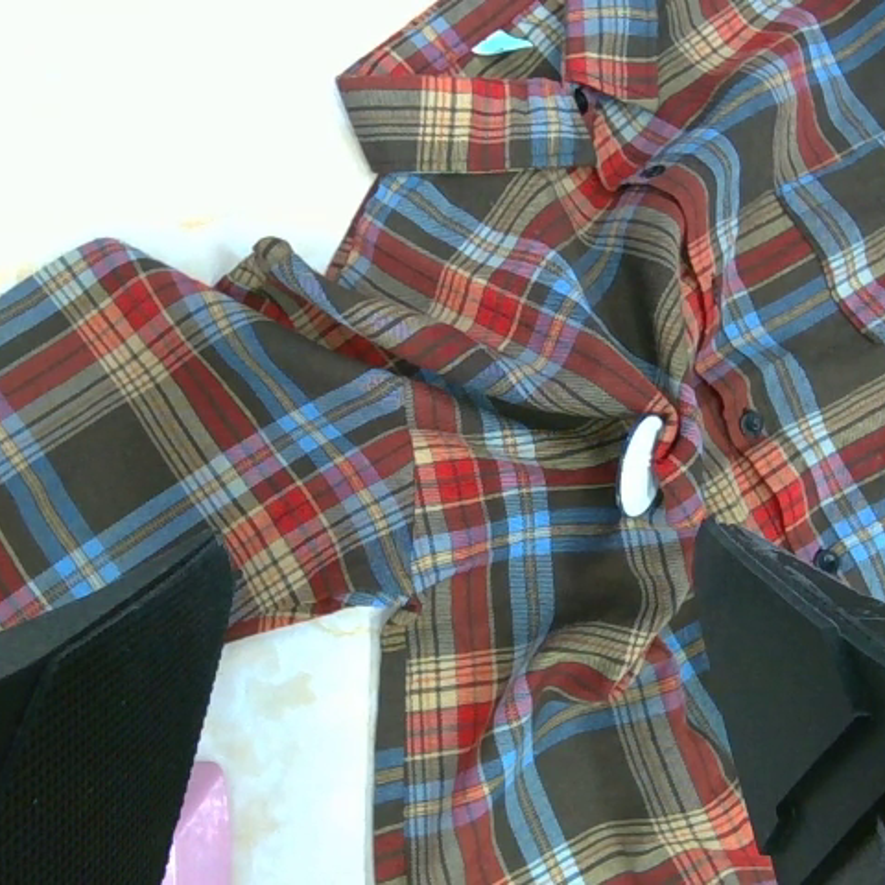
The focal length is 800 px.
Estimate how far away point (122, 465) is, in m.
0.351
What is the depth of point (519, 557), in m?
0.366
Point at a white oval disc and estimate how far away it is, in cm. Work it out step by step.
Position in the image: (638, 465)
Edge pixels: (635, 517), (644, 416)
Apparent span = sqrt((644 - 635)^2 + (517 - 416)^2) = 101 px
Real span: about 4.2 cm
Distance = focal length * real span / apparent span = 800 * 4.2 / 101 = 33.3 cm
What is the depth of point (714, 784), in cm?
34.4
